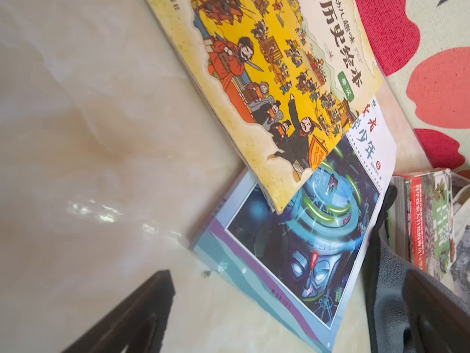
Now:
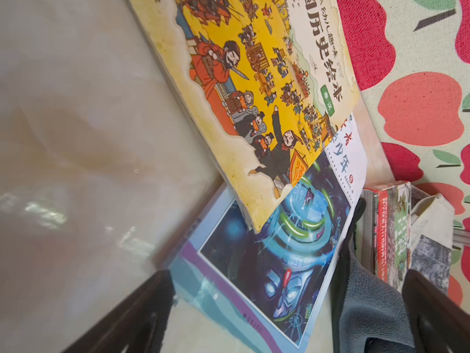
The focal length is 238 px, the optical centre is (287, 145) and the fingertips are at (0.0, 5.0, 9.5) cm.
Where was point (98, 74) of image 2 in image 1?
[132, 76]
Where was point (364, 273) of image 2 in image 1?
[396, 259]
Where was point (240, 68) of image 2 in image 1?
[255, 61]
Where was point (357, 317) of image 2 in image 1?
[392, 305]
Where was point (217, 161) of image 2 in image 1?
[237, 147]
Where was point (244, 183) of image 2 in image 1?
[264, 166]
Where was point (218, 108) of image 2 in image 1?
[236, 98]
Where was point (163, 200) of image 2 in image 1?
[192, 181]
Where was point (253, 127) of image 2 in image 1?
[270, 115]
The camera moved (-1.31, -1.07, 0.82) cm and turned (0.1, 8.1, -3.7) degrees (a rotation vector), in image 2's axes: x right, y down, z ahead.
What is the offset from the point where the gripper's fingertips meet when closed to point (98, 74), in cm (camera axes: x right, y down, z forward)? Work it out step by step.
Same point in image 1: (132, 76)
Lens distortion: small
With the camera's turn undone = (132, 76) rotated by (-0.1, -8.1, 3.7) degrees = (85, 57)
Disparity in y = 57 - 74 = -17 px
Pixels from centre = 57 - 145 = -88 px
Depth = (focal length * move down - pixels from centre * move ahead) / disparity = (238 * (-1.07) - (-88) * 0.82) / (-17) = (-254.66 - (-72.16)) / (-17) = -182.5 / (-17) = 10.7 cm
Right of the camera: about -8.5 cm
Down from the camera: about -3.0 cm
Offset = (right, down, depth) - fingertips = (-8.5, -3.0, 10.7) - (0.0, 5.0, 9.5) = (-8.5, -8.0, 1.2) cm
Between the fingers? no
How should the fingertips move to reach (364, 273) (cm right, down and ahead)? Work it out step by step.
Same point in image 1: (396, 259)
Lens distortion: small, but non-square pixels can throw off triangulation
Depth: about 27.4 cm
Right of the camera: about 8.9 cm
Down from the camera: about 13.9 cm
Offset = (right, down, depth) - fingertips = (8.9, 13.9, 27.4) - (0.0, 5.0, 9.5) = (8.9, 8.9, 17.9) cm
Between the fingers? no
